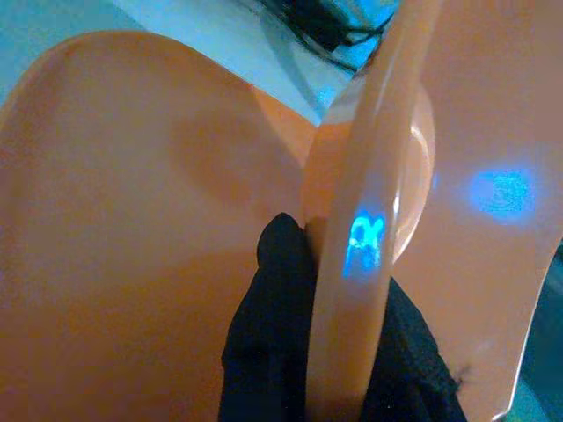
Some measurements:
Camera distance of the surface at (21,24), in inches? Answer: 5 in
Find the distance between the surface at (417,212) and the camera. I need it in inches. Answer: 6 in
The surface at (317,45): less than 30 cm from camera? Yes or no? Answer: no
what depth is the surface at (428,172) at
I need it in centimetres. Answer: 15 cm
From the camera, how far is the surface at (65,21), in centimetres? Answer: 16 cm
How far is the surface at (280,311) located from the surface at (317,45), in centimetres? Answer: 38 cm
